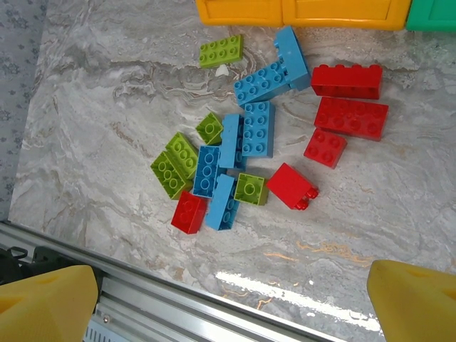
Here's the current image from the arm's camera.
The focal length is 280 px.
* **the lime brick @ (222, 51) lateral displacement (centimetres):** left: 0.8
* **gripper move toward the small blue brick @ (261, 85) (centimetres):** right: 3.8 / up: 2.4 / forward: 26.3
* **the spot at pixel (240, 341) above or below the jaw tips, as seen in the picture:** below
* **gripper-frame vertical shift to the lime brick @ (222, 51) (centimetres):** up: 5.9
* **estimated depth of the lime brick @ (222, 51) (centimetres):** 37.0
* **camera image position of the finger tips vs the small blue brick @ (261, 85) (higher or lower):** lower
